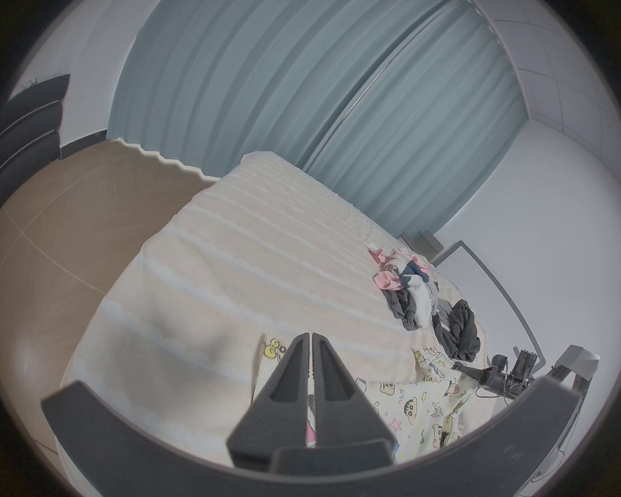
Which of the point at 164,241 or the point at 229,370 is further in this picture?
the point at 164,241

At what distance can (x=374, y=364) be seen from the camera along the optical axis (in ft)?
0.85

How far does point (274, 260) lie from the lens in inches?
12.24

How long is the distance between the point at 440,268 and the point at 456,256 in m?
0.22

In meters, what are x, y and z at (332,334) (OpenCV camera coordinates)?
(0.038, 0.145, 0.260)

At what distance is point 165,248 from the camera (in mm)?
194

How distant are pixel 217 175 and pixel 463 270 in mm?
2393

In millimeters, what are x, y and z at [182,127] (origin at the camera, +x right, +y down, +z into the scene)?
(-897, -850, 839)

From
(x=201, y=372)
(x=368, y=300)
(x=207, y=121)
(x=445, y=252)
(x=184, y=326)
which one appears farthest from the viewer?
(x=445, y=252)

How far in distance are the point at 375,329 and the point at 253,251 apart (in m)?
0.30

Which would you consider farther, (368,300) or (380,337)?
(368,300)

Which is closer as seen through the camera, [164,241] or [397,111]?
[164,241]

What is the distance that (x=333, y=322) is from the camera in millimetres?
282

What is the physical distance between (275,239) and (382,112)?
121.1cm

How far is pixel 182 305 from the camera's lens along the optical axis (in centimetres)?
16.1

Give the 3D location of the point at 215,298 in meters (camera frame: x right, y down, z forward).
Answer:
(-0.121, 0.065, 0.194)

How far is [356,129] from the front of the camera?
98.7cm

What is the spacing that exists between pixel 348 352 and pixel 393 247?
3.082ft

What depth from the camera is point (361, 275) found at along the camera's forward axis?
0.48 metres

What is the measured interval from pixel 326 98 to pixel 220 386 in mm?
1320

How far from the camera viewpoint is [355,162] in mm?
1146

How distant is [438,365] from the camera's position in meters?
0.32

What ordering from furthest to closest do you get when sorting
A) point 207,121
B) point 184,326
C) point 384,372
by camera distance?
point 207,121 → point 384,372 → point 184,326
